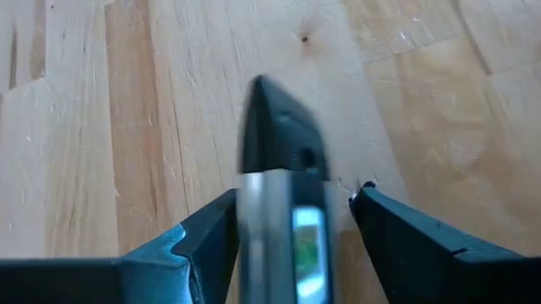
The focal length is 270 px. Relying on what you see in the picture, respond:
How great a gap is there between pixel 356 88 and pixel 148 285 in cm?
10.3

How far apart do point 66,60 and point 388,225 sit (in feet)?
0.620

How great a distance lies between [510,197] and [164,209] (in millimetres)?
137

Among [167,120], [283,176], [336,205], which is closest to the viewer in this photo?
[283,176]

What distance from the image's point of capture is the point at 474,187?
3.90 inches

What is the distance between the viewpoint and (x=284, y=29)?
0.426ft

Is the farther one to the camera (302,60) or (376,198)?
(302,60)

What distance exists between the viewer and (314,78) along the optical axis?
12.1 centimetres

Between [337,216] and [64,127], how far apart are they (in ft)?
0.492

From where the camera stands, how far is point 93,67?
0.152 meters

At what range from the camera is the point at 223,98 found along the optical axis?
129mm

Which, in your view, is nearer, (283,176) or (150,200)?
(283,176)

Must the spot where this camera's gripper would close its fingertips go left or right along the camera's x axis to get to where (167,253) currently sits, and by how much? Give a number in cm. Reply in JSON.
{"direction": "left", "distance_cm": 3.4}

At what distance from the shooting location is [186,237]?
6.6 cm

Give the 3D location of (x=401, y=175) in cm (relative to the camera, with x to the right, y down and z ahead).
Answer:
(4.8, 0.8, 10.5)

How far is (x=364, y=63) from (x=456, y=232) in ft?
0.253

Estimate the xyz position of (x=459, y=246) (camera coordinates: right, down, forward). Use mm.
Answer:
(41, 21, 61)

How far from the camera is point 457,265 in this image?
55mm

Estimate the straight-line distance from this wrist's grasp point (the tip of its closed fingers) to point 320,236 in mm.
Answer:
24

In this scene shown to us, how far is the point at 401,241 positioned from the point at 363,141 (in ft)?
0.151

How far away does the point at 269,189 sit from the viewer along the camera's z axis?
0.270 feet

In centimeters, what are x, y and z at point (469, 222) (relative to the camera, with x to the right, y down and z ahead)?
(6.9, 2.5, 9.7)

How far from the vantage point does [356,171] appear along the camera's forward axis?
0.358 ft

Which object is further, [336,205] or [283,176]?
[336,205]

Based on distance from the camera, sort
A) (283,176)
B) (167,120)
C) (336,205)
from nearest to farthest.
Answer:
(283,176) < (336,205) < (167,120)

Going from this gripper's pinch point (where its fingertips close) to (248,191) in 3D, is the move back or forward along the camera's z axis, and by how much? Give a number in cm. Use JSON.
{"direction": "back", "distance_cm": 2.5}

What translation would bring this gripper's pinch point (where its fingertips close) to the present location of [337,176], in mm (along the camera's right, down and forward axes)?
(14, -9, 1)
